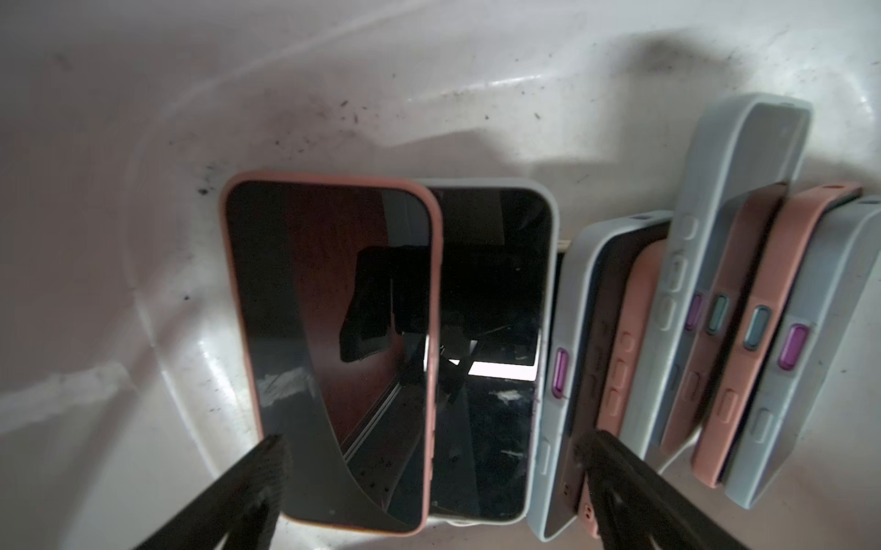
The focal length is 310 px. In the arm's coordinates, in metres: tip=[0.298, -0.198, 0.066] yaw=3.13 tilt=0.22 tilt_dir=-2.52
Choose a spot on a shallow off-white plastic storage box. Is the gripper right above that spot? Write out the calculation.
Shallow off-white plastic storage box: at (154, 98)
Spot straight below the gripper: (427, 395)
Offset right in the picture ≈ -0.069 m
Offset up in the picture ≈ 0.093 m
Picture right, in the arm's axes = (cos(yaw), sin(yaw)) = (cos(3.13), sin(3.13)) = (-1.000, 0.012)
Picture up, in the arm's axes = (-sin(yaw), cos(yaw)) = (-0.012, -1.000)
Move = offset right × picture right + offset up × picture up = -0.069 × (-1.000, 0.012) + 0.093 × (-0.012, -1.000) = (0.068, -0.094) m
New position = tip + move = (0.298, -0.198) + (0.068, -0.094) = (0.366, -0.292) m
Distance to move = √(0.068² + (-0.094)²) = 0.116 m
Lined up (within 0.02 m)? 0.116 ≥ 0.02, so no
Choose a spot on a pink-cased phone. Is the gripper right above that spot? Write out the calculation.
Pink-cased phone: at (800, 214)
Spot straight below the gripper: (427, 395)
Offset right in the picture ≈ 0.148 m
Offset up in the picture ≈ 0.059 m
Picture right, in the arm's axes = (cos(yaw), sin(yaw)) = (cos(3.13), sin(3.13)) = (-1.000, 0.012)
Picture up, in the arm's axes = (-sin(yaw), cos(yaw)) = (-0.012, -1.000)
Move = offset right × picture right + offset up × picture up = 0.148 × (-1.000, 0.012) + 0.059 × (-0.012, -1.000) = (-0.149, -0.057) m
New position = tip + move = (0.298, -0.198) + (-0.149, -0.057) = (0.149, -0.255) m
Distance to move = √((-0.149)² + (-0.057)²) = 0.160 m
Lined up (within 0.02 m)? 0.160 ≥ 0.02, so no
